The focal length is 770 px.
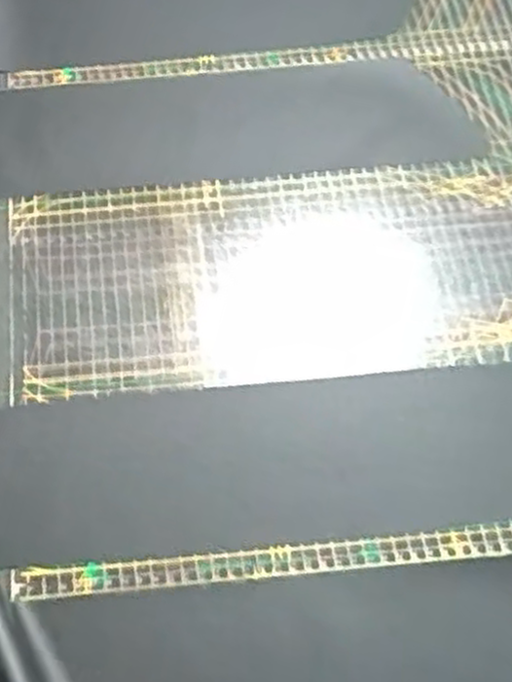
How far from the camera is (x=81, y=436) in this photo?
0.554m

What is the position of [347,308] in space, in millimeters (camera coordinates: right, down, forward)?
(65, -28, 599)

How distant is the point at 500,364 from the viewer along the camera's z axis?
1.934ft

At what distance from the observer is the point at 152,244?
59.4cm

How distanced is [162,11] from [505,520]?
48.9 cm

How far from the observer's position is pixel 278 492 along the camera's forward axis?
1.830 ft

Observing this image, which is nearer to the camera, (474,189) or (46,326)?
(46,326)

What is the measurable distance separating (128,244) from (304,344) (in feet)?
0.498

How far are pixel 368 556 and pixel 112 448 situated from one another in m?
0.181

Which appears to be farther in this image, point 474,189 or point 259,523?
point 474,189

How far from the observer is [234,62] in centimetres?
64.4

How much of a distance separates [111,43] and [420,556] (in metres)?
0.473

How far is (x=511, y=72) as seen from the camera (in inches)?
25.86

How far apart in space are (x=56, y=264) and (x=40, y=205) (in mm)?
53

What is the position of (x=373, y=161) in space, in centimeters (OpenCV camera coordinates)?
(9.5, -14.9, 63.6)

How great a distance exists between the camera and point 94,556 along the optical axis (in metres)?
0.533

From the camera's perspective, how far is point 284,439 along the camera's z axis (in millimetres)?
568

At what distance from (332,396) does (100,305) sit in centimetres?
18.0

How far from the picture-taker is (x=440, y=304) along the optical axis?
1.985ft
